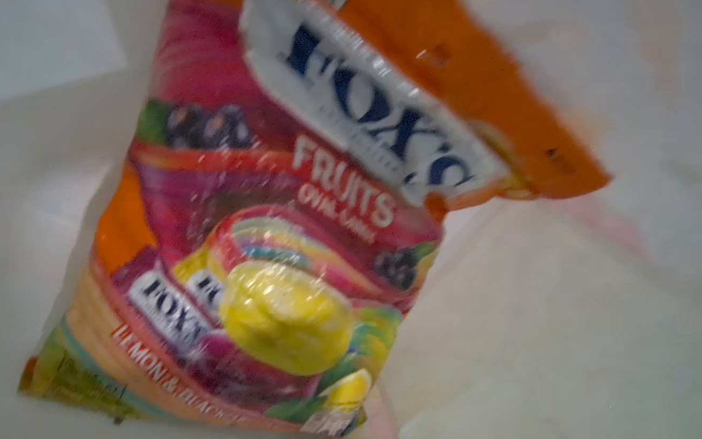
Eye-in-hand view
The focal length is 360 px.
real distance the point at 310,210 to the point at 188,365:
60 millimetres.
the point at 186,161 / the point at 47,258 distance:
67 millimetres.
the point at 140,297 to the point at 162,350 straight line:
17 millimetres.
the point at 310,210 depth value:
117 millimetres.
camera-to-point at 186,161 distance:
104 millimetres.
